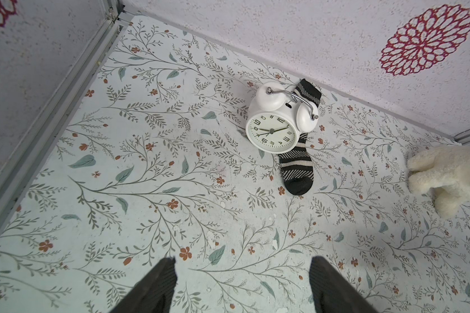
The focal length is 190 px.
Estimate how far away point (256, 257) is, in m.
0.321
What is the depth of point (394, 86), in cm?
56.6
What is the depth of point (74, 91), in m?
0.337
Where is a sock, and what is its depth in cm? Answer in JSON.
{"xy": [295, 160], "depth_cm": 40.8}
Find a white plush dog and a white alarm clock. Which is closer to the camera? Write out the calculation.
White plush dog: at (468, 175), depth ~ 42.9 cm
White alarm clock: at (281, 114), depth ~ 30.9 cm
Comparison: 30.9 < 42.9
Closer to the camera: white alarm clock
